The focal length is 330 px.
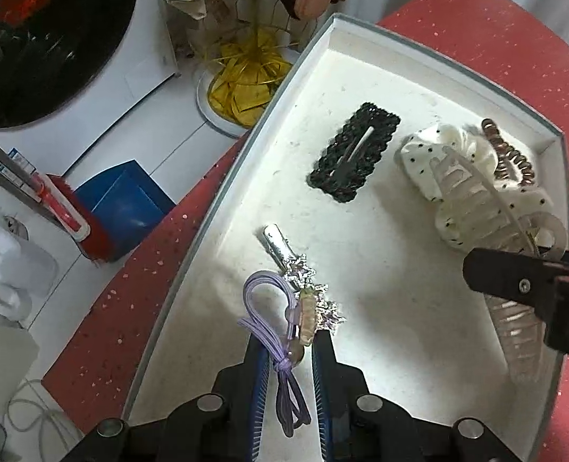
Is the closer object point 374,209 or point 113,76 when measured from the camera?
point 374,209

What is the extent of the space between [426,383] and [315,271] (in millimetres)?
87

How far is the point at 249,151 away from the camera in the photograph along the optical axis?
0.16m

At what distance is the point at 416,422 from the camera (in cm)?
6.7

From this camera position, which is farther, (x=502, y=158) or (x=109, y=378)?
(x=502, y=158)

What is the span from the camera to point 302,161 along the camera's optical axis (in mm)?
194

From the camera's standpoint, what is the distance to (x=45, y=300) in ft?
2.28

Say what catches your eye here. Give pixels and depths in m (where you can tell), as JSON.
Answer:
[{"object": "brown spiral tie", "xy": [508, 155]}, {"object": "black snap clip", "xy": [353, 153], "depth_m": 0.190}, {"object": "white dotted scrunchie", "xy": [425, 158], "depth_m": 0.178}, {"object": "white tray", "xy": [399, 274], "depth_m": 0.172}, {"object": "purple hair tie", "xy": [266, 312]}, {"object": "yellow wire rack", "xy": [245, 51]}]

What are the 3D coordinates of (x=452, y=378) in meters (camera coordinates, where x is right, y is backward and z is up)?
(0.094, -0.154, -0.081)

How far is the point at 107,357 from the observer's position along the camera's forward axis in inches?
5.96

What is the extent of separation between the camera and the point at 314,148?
0.651 feet

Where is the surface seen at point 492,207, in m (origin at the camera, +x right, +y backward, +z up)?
(0.097, -0.133, 0.013)

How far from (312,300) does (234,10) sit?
3.299 feet

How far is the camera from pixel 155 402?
14.0cm

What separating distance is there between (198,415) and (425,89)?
0.853ft

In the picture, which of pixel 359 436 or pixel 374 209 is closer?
pixel 359 436

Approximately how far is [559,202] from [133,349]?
29.6cm

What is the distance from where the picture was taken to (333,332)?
0.523 feet
